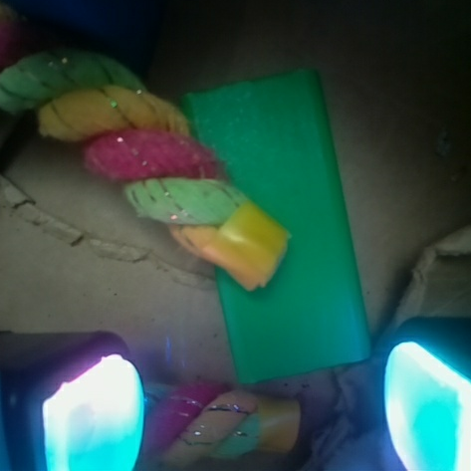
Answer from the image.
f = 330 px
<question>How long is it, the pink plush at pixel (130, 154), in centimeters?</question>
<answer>2.1 centimetres.</answer>
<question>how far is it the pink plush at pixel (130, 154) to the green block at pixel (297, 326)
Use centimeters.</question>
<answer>I get 4.4 centimetres.</answer>
